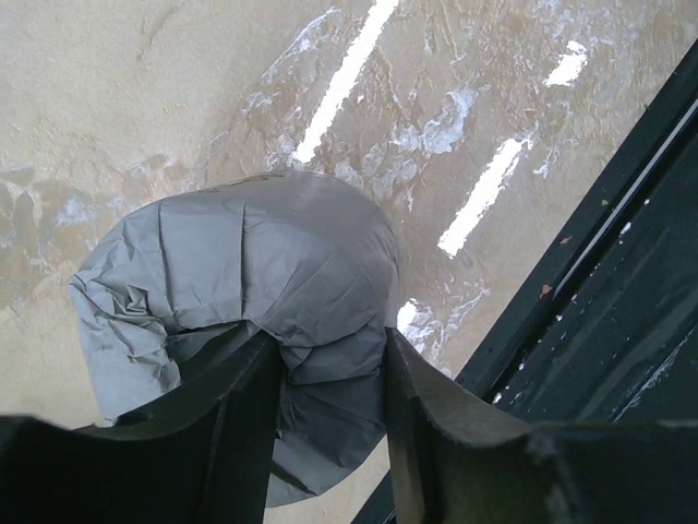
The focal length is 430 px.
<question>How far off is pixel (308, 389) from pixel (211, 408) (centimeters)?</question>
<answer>5.3 centimeters</answer>
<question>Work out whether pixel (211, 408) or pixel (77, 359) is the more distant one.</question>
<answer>pixel (77, 359)</answer>
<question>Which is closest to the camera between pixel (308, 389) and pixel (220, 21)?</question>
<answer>pixel (308, 389)</answer>
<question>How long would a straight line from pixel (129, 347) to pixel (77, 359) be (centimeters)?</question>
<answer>18.9 centimeters</answer>
